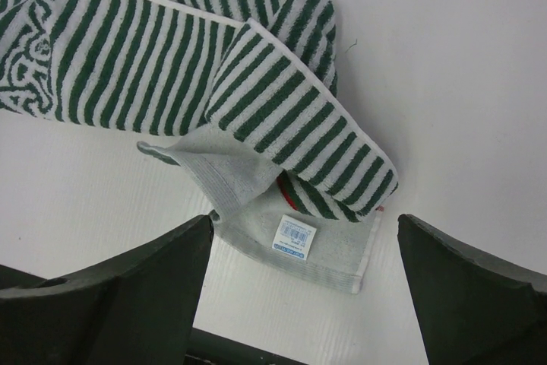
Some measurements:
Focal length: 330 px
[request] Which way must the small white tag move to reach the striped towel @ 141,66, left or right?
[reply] Left
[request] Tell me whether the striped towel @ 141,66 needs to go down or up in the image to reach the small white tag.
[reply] Down
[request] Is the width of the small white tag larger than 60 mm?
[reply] No
